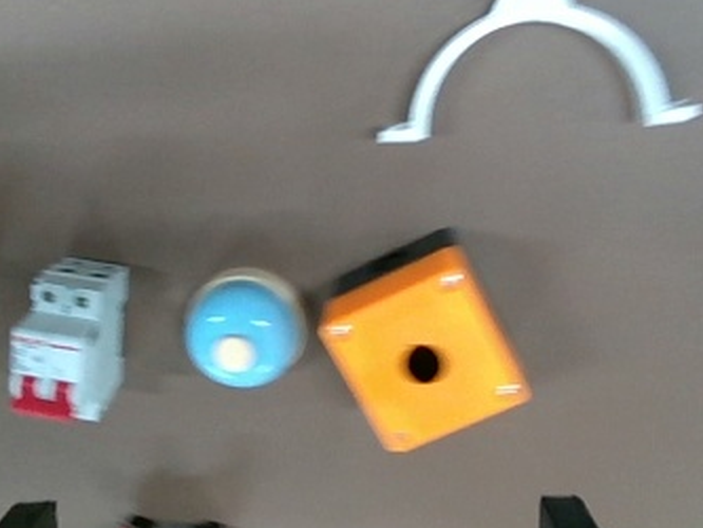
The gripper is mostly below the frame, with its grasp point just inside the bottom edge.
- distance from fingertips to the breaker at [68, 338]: 27.2 cm
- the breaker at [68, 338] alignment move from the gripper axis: left by 12.7 cm, down by 2.8 cm
